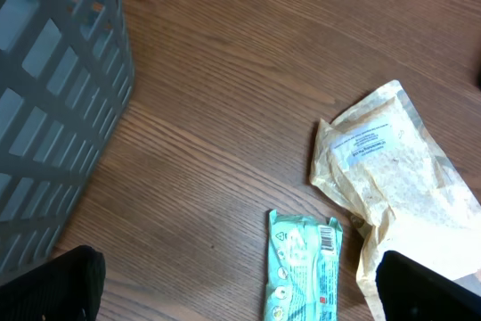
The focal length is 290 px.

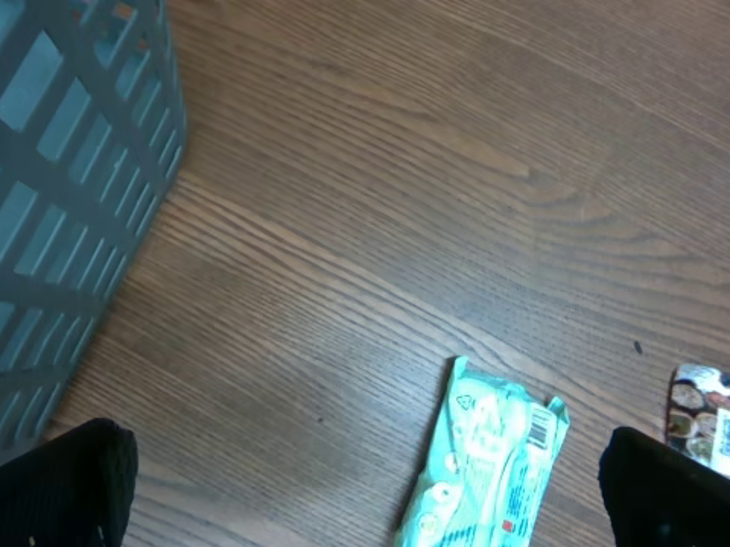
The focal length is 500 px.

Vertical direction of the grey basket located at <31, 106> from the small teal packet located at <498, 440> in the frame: up
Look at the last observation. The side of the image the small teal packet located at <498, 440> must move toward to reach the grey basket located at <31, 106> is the left.
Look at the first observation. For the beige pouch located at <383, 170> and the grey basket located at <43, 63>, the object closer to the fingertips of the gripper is the grey basket.
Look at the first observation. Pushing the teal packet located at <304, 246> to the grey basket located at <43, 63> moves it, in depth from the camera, closer
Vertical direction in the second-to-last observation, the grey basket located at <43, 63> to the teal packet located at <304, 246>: down.
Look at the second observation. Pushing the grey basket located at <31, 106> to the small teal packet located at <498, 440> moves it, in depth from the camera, farther
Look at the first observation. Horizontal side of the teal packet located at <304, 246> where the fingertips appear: left
